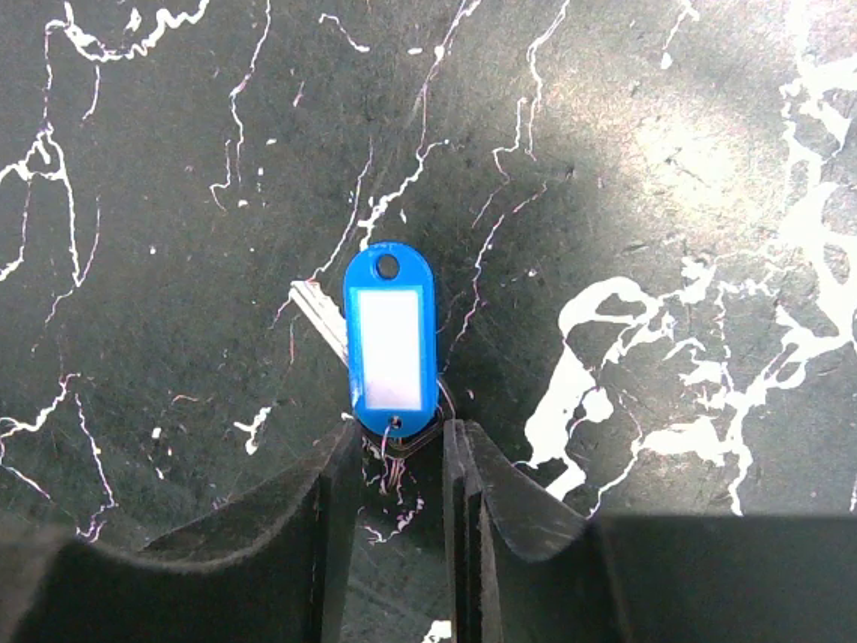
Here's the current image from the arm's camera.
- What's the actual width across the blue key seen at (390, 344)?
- Approximately 2.0 centimeters
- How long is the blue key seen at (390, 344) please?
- Approximately 4.5 centimeters
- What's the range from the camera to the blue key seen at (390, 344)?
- Approximately 12.6 centimeters
